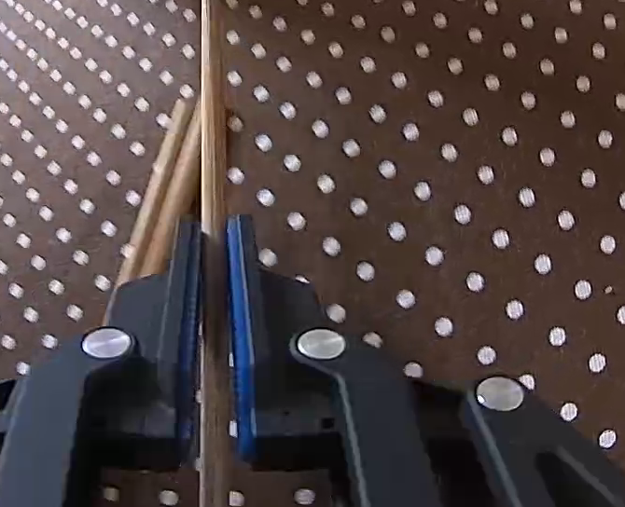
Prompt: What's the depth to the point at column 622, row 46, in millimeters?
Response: 140 mm

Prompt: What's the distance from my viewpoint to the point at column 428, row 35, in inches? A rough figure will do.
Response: 6 in

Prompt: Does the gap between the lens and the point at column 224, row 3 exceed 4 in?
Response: Yep

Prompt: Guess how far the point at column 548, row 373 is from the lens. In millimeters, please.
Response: 120 mm

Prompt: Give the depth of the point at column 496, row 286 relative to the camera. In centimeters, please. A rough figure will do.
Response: 13 cm

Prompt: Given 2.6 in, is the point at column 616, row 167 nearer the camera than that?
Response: Nope

